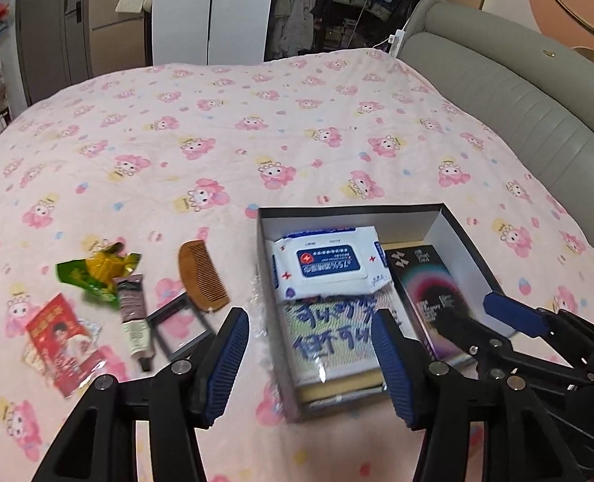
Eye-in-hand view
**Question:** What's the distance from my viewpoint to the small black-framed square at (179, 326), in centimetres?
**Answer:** About 32.0 cm.

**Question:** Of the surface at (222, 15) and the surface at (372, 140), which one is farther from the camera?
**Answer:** The surface at (222, 15).

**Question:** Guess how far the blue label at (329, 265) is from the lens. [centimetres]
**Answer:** About 34.0 cm.

